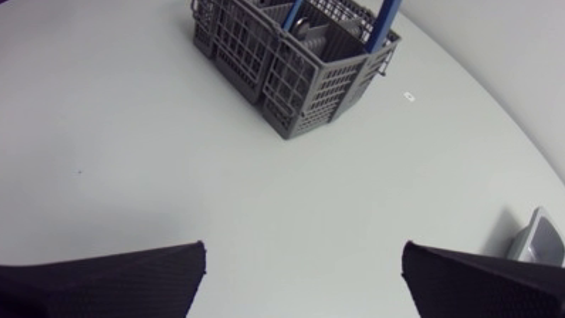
Q1. How far is pixel 67,152 located from pixel 229,227? (in metres) Leave out the unit.
A1. 0.192

Q2. Need depth of pixel 287,278 from the camera. (in metres) Leave out the unit.
A2. 0.278

Q3. Which has the larger depth value, pixel 67,152 or pixel 124,33?
A3. pixel 124,33

Q4. Which is closer to where the photo was taken from, pixel 229,227 or pixel 456,134?
A4. pixel 229,227

Q5. closer one? pixel 111,186 / pixel 530,179
A5. pixel 111,186

